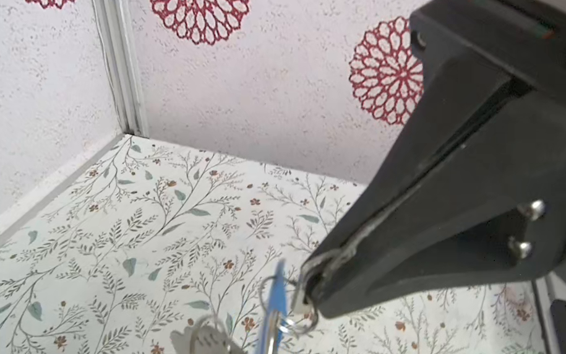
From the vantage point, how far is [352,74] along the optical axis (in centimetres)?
68.5

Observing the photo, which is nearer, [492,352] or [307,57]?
[492,352]

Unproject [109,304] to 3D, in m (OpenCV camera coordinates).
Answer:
(-0.216, 0.146, 0.512)

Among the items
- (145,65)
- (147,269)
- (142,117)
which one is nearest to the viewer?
(147,269)

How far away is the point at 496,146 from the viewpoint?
0.367 ft

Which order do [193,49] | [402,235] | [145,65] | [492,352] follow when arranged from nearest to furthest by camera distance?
[402,235], [492,352], [193,49], [145,65]

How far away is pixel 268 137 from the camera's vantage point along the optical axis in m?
0.81

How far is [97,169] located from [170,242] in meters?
0.23

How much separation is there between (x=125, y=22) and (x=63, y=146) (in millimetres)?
243

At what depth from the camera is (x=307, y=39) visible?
67.8 cm

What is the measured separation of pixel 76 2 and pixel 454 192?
0.75 m

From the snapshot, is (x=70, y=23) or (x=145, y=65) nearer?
(x=70, y=23)

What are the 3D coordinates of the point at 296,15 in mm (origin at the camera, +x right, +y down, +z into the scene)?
(18, -247, 663)

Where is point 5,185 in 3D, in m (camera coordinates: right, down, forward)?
(-0.432, 0.011, 0.626)

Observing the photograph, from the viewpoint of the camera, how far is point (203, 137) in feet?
2.82

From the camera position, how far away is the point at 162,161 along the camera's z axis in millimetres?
747

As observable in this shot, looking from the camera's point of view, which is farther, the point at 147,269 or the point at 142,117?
the point at 142,117

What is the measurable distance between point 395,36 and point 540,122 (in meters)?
0.57

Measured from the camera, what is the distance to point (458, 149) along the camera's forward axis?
118 millimetres

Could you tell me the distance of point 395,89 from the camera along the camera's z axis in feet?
2.22

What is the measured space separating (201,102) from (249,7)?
212 mm

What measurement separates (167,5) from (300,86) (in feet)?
0.90

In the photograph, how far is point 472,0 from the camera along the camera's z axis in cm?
14.1
